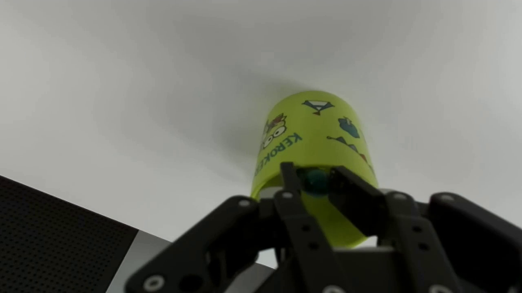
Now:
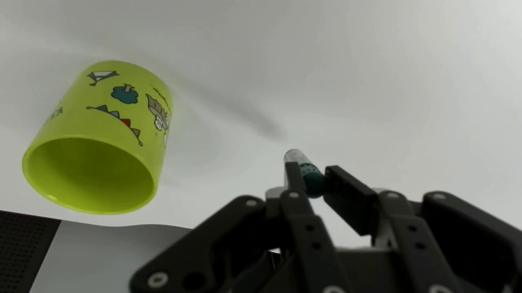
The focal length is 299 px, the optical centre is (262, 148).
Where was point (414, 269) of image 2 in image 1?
on the gripper
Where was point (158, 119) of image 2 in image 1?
hidden
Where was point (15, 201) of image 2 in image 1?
[136, 210]
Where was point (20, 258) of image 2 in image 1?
[100, 261]
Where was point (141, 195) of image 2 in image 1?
hidden
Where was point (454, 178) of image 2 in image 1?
out of view
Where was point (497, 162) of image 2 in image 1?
out of view
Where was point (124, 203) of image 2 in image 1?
hidden
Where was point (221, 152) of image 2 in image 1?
hidden
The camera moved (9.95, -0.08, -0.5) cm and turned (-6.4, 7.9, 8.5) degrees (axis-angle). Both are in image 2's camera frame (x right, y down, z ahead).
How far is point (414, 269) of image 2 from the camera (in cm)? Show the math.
Match in image 1: it moves with the camera, so can't triangulate
Estimated depth ~ 7.7 cm
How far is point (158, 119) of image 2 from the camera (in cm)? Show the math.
Match in image 1: hidden, so can't triangulate
Estimated depth ~ 23.6 cm
